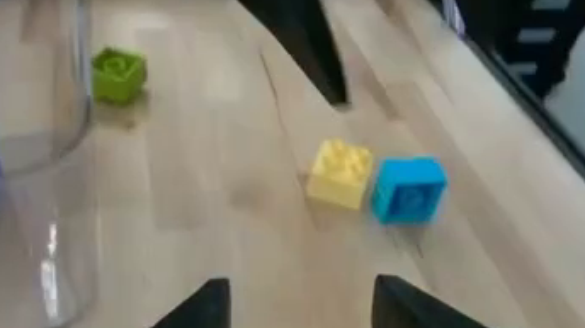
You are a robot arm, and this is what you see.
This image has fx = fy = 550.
Panning a tight window horizontally from the green block at pixel (119, 68) toward the yellow block at pixel (339, 179): is that a pan to the left or right? -> right
In Hebrew reading order, which of the green block at pixel (119, 68) or the yellow block at pixel (339, 179) would be read first? -> the yellow block
